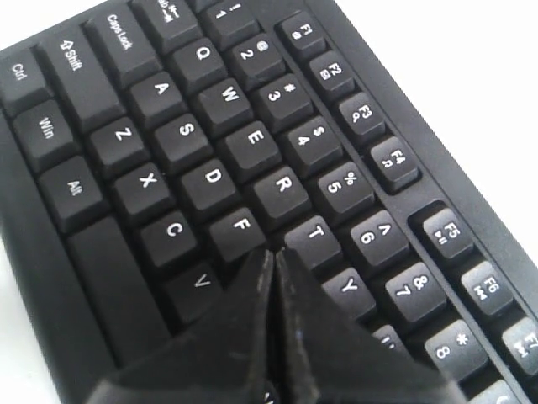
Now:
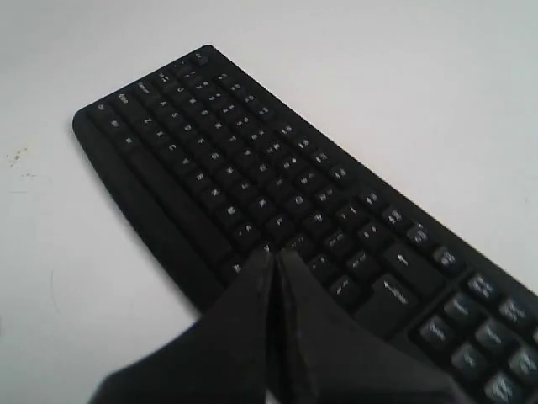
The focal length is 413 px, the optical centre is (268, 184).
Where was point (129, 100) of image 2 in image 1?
[83, 62]
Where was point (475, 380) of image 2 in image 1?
out of view
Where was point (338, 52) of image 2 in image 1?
out of view
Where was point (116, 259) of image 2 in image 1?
out of view
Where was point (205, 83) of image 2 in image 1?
[261, 46]
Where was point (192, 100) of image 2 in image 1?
[229, 90]
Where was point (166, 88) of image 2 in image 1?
[170, 42]
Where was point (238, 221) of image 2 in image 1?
out of view
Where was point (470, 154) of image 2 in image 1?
out of view
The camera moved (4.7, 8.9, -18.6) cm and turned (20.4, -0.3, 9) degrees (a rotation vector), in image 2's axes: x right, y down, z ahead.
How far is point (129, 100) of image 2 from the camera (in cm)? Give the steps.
Same point in image 1: (83, 62)
Lens distortion: small
Without the rotation = (83, 62) rotated by (-20.4, 0.3, -9) degrees = (86, 241)
Shift in y = 241 - 100 = 141 px
Pixels from centre = 241 - 184 = 57 px
Depth = (focal length * move down - pixels from centre * move ahead) / shift = (413 * 8.9 - 57 * (-18.6)) / 141 = (3675.7 - (-1060.2)) / 141 = 4735.9 / 141 = 33.6 cm
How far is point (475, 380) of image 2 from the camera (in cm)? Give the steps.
Same point in image 1: out of view, so can't triangulate
Estimated depth ≈ 20.1 cm
